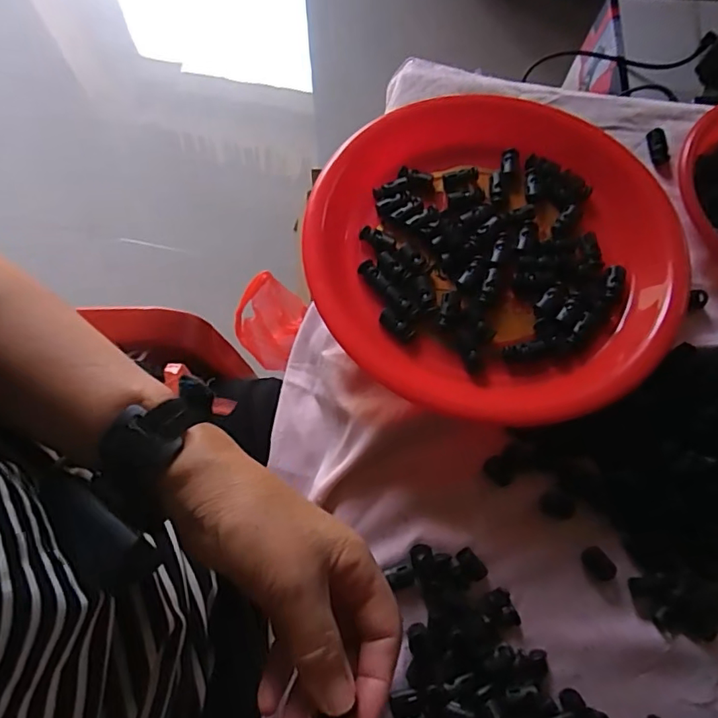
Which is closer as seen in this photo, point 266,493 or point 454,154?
point 266,493

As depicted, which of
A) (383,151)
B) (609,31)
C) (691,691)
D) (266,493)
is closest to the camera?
(266,493)

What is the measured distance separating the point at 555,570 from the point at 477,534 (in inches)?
2.12

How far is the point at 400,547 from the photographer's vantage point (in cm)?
34.0

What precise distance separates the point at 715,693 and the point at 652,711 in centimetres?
4.1

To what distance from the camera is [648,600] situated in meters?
0.33

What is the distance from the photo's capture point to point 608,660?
0.32 meters

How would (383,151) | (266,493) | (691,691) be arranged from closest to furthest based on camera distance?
1. (266,493)
2. (691,691)
3. (383,151)

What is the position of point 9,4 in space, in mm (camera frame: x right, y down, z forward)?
(-1120, -1137, 1678)

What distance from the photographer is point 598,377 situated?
0.33 metres

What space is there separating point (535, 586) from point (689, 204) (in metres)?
0.31

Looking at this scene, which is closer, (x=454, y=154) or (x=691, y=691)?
(x=691, y=691)

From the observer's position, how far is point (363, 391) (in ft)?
1.20

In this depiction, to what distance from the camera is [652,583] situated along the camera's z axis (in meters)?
0.33

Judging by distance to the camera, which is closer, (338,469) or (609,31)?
(338,469)

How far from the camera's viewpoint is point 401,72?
17.36 inches

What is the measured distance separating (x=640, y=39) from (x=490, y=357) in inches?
20.63

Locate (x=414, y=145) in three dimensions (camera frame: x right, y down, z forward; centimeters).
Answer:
(4.3, -16.7, 40.9)

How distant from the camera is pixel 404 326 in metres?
0.35

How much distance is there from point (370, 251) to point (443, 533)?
0.655 feet

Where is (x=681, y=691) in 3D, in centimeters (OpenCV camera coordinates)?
(19.7, 20.3, 31.9)

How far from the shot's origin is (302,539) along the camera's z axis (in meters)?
0.25

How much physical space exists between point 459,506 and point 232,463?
165 mm
